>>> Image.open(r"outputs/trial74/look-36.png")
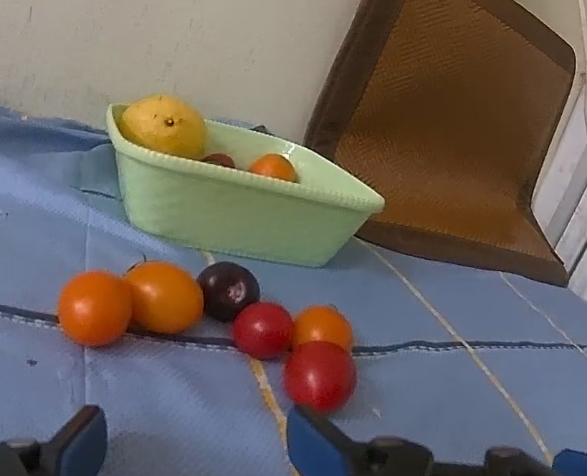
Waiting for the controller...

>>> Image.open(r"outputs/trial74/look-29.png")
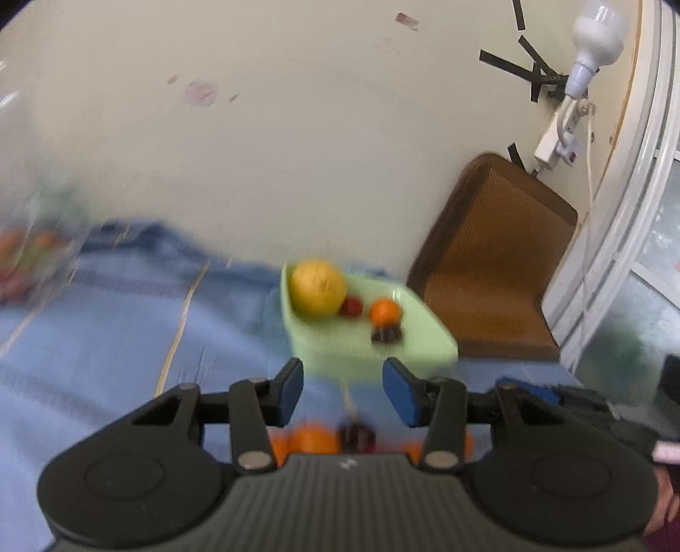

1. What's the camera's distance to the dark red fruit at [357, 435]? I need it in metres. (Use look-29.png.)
0.207 m or so.
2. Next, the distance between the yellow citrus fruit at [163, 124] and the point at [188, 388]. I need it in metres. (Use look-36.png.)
It's about 0.219 m.
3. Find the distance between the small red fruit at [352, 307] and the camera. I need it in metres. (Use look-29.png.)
It's roughly 0.384 m from the lens.
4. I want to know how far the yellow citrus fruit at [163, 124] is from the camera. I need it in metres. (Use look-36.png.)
Roughly 0.357 m from the viewpoint.
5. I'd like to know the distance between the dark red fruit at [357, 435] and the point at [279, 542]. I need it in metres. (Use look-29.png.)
Somewhere around 0.181 m.
